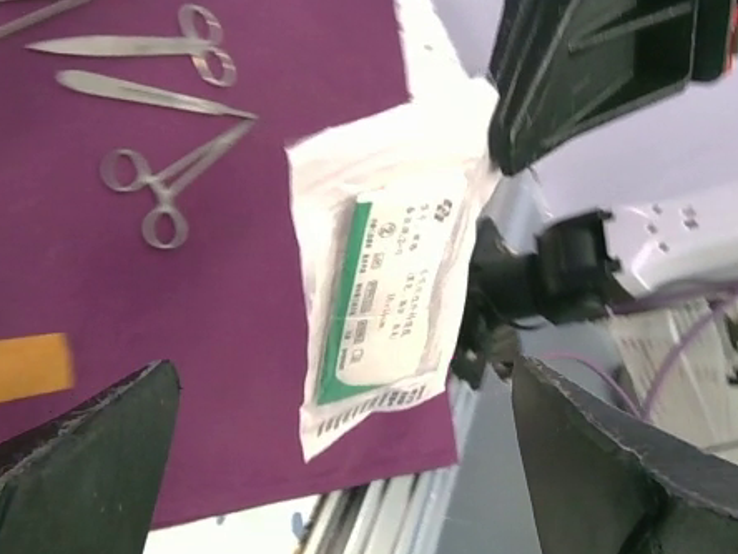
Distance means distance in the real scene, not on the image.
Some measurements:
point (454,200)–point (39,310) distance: 8.3 in
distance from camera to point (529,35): 6.2 in
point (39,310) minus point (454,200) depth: 5.1 in
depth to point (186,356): 13.6 in
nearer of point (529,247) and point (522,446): point (522,446)
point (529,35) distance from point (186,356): 9.9 in
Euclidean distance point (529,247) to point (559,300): 9.7 in
